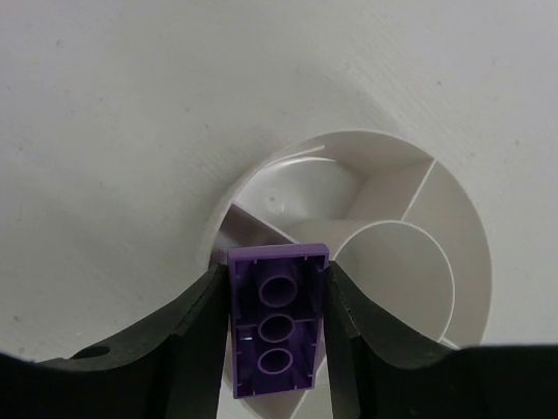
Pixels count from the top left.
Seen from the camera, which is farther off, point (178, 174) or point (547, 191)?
Point (547, 191)
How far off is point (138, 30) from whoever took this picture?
About 25.7 cm
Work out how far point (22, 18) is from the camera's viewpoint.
About 24.0 cm
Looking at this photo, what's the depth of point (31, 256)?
About 23.8 cm
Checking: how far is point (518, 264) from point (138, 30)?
About 33.2 cm
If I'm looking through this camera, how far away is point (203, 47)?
About 26.7 cm
